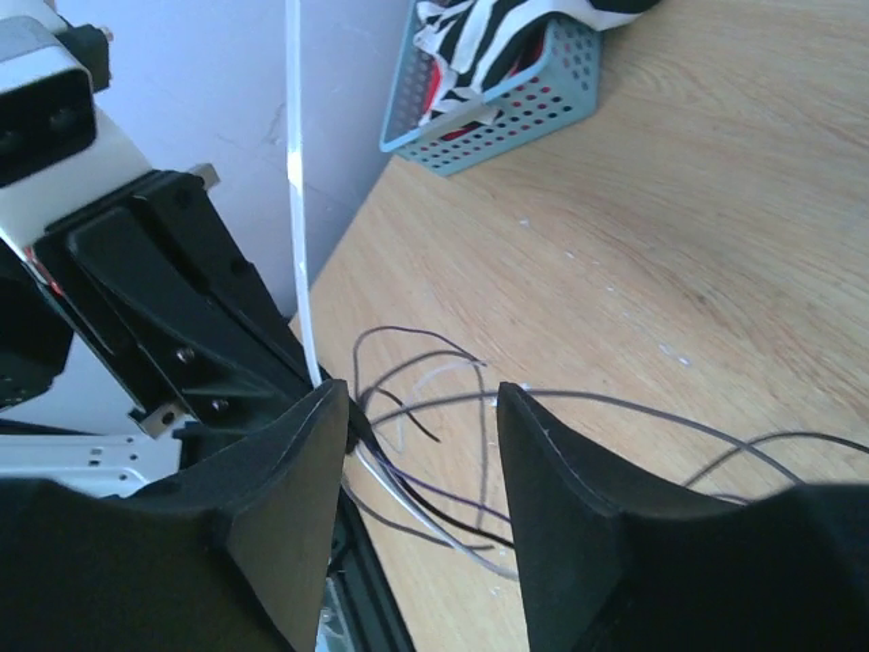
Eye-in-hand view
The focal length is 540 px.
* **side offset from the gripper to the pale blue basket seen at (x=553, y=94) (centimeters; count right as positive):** +10.0
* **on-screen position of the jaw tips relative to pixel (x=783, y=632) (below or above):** above
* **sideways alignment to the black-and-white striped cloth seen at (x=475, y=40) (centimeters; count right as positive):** +3.9
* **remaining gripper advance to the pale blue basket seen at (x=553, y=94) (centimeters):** 34.3
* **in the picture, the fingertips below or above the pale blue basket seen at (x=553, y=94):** below
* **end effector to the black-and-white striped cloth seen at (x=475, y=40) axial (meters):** 0.424
